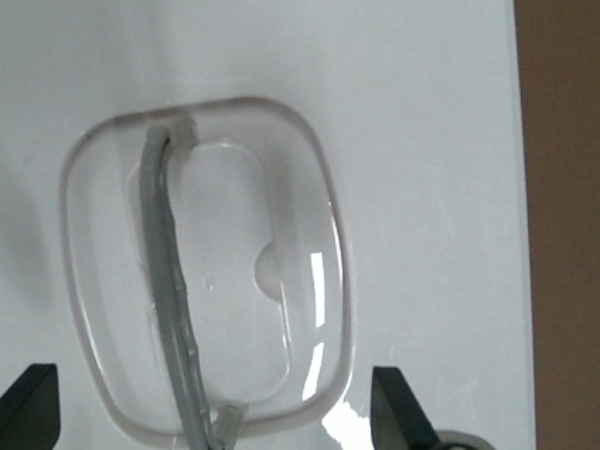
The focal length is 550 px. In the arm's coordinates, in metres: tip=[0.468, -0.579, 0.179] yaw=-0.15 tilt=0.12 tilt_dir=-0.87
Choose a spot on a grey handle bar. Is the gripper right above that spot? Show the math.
Grey handle bar: pixel (177, 297)
Spot straight below the gripper: (212, 348)
Offset right in the picture ≈ -0.011 m
Offset up in the picture ≈ 0.021 m
Picture right, in the arm's axes = (cos(yaw), sin(yaw)) = (cos(-0.15), sin(-0.15)) = (0.989, -0.149)
Picture up, in the arm's axes = (-sin(yaw), cos(yaw)) = (0.149, 0.989)
Move = offset right × picture right + offset up × picture up = -0.011 × (0.989, -0.149) + 0.021 × (0.149, 0.989) = (-0.008, 0.022) m
Target = tip + move = (0.468, -0.579) + (-0.008, 0.022) = (0.460, -0.557) m
Length of the move = √((-0.008)² + 0.022²) = 0.023 m
Lined up (within 0.02 m)? 0.023 ≥ 0.02, so no
